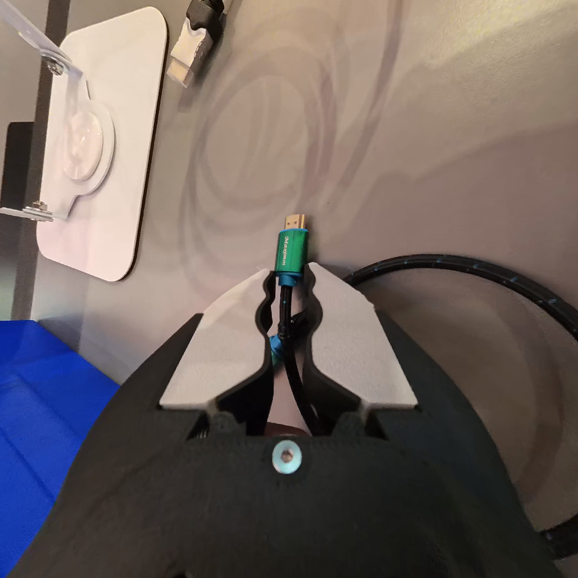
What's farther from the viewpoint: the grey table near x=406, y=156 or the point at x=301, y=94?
the point at x=301, y=94
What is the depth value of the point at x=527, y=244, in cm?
about 10.4 cm
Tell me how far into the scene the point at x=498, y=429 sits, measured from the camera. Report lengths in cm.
about 10.8 cm
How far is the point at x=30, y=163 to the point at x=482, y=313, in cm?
about 45.8 cm
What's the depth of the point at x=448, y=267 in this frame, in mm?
about 113 mm
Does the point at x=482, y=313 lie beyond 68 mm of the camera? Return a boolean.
true
